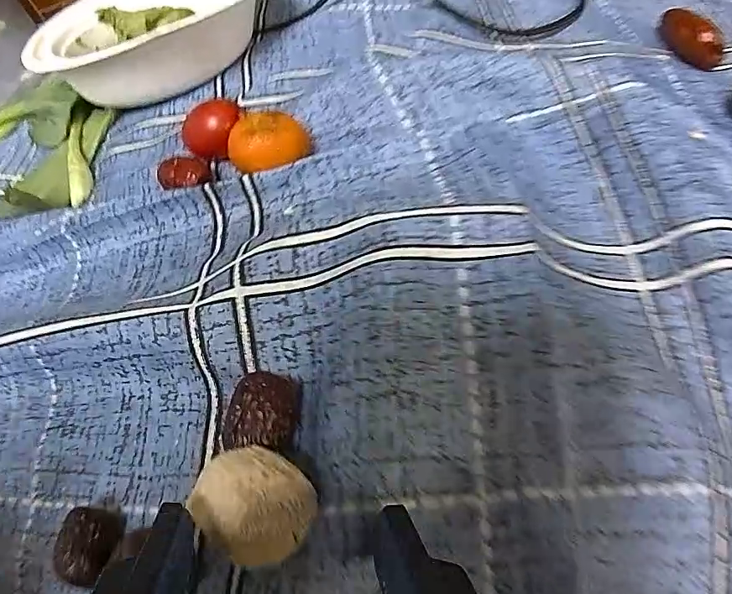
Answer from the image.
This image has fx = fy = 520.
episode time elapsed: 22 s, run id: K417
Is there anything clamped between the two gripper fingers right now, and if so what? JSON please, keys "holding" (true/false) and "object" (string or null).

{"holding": false, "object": null}

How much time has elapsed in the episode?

22 s

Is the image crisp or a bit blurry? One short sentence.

The image is a bit blurry, with soft, smeared detail in places.

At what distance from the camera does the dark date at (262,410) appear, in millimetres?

Around 139 millimetres.

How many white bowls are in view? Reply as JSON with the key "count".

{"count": 1}

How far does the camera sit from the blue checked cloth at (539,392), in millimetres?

Around 134 millimetres.

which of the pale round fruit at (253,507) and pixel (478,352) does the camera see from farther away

Pixel (478,352).

